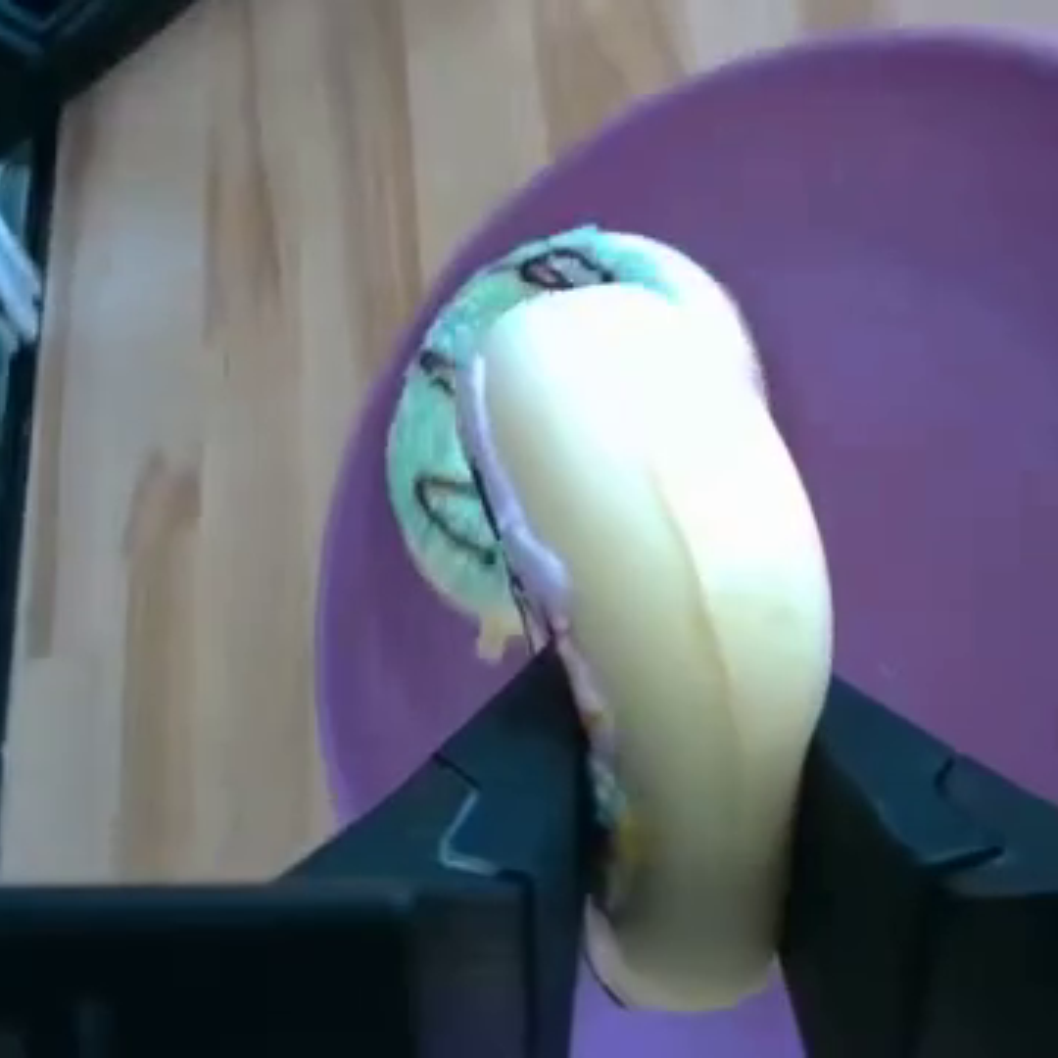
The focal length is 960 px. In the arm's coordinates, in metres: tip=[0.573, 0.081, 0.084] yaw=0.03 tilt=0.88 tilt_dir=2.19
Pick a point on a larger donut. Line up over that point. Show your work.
Larger donut: pixel (642, 648)
Spot straight below the gripper: (885, 753)
Offset right in the image: about 0.013 m, ignoring height (the point only appears left of the landing spot because of the viewpoint)
Offset up in the image: about -0.002 m
Image right, in the arm's axes = (cos(yaw), sin(yaw)) = (cos(0.03), sin(0.03)) = (1.000, 0.030)
Image up, in the arm's axes = (-sin(yaw), cos(yaw)) = (-0.030, 1.000)
Move = offset right * image right + offset up * image up = 0.013 * (1.000, 0.030) + (-0.002) * (-0.030, 1.000) = (0.013, -0.002) m
Goal = tip + move = (0.573, 0.081) + (0.013, -0.002) = (0.586, 0.079) m
Length of the move = sqrt(0.013^2 + (-0.002)^2) = 0.013 m
Lined up to begin with (within 0.02 m)? 0.013 < 0.02, so yes
